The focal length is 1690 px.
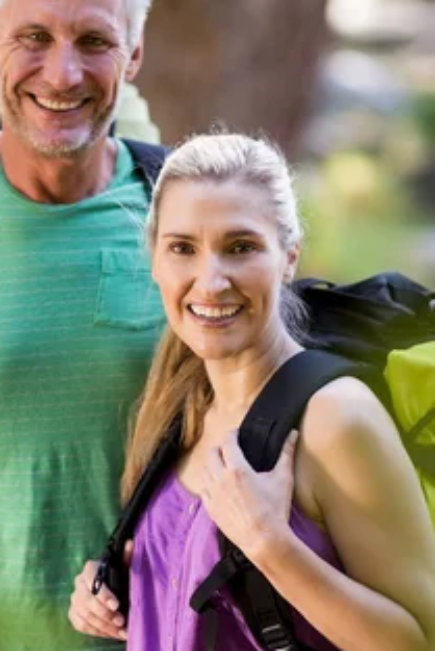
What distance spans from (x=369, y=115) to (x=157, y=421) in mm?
14942

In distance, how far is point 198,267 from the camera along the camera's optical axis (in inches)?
83.5

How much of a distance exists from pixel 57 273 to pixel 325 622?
0.70 m

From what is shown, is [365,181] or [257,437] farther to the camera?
[365,181]

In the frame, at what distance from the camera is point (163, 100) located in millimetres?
7016

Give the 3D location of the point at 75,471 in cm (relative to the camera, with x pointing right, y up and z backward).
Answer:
(-20, -20, -235)

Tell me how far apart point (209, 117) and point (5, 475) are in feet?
15.8

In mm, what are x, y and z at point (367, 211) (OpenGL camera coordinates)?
(1275, 972, -14573)

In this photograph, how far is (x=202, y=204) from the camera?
214cm

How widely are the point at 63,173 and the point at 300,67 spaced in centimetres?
502

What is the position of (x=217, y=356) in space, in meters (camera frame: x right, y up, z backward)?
(0.00, -0.04, -2.11)

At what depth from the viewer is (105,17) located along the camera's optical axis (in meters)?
2.38

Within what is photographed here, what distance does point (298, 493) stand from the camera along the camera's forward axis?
2035mm

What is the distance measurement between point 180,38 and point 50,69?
471cm

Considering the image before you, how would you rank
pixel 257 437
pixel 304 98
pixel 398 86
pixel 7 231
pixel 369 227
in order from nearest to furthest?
pixel 257 437
pixel 7 231
pixel 304 98
pixel 369 227
pixel 398 86

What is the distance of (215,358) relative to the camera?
213 cm

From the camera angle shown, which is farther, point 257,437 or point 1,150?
point 1,150

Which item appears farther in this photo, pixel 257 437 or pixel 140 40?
pixel 140 40

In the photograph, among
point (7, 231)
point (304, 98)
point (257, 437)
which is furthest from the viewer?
point (304, 98)

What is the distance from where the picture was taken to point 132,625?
7.23 ft

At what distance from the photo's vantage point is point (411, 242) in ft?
42.1

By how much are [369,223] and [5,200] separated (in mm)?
11788

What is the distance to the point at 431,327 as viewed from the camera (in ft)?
7.22
